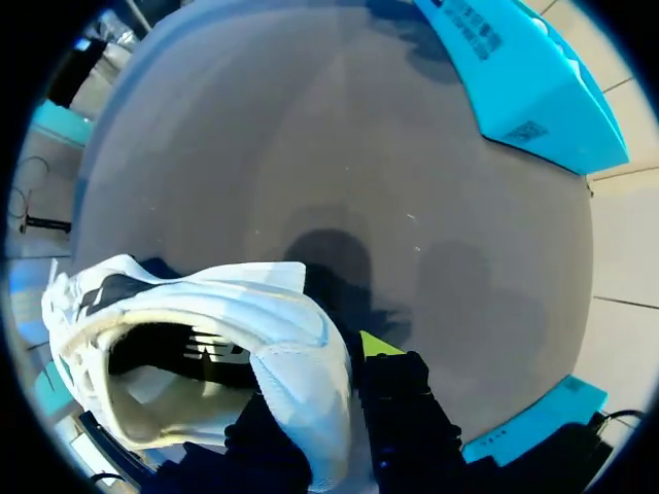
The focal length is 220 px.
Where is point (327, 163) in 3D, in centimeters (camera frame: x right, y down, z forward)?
(-1.3, -7.3, 16.5)

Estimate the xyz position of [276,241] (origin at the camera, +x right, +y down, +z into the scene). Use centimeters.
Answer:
(-5.2, -0.9, 16.3)

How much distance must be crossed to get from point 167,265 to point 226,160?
113 millimetres

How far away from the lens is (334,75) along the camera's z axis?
0.16 meters

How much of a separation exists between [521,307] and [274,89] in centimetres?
35.4

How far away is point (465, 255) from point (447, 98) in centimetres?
17.2

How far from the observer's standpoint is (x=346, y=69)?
0.538ft

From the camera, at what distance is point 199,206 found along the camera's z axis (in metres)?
0.16

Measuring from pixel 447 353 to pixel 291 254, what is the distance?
170mm

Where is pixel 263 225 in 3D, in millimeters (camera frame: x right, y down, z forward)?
(-64, -22, 162)

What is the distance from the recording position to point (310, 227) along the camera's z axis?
165 millimetres

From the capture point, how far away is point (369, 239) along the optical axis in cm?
16.8

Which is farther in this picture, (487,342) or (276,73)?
(487,342)

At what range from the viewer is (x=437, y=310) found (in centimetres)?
17.4

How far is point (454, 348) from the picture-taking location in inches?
6.96

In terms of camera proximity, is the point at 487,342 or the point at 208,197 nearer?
the point at 208,197

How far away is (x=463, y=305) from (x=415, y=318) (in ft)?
0.17

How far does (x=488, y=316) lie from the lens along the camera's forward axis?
17.9cm

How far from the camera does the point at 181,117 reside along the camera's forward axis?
15.2 cm

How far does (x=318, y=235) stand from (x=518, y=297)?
0.742 feet

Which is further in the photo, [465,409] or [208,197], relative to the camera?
[465,409]
